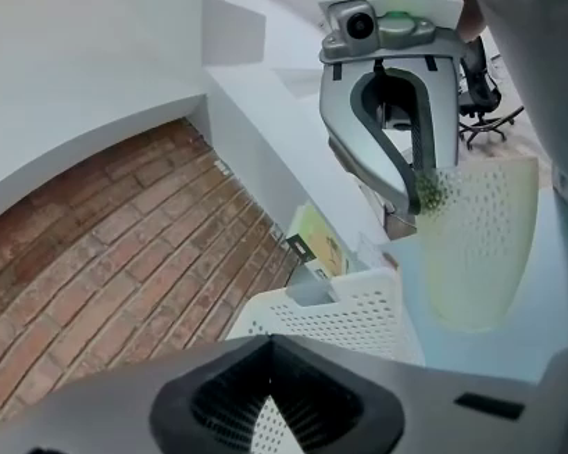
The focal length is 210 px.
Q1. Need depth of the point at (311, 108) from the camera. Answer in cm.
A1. Maybe 150.9 cm.

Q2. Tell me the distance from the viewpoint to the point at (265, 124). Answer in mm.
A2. Somewhere near 624 mm.

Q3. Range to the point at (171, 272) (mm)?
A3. It's 462 mm away.

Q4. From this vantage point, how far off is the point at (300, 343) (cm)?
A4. Somewhere near 9.3 cm.

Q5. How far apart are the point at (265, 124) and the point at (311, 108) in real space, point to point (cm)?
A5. Looks like 109.7 cm.

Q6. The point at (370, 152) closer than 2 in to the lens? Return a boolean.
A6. false

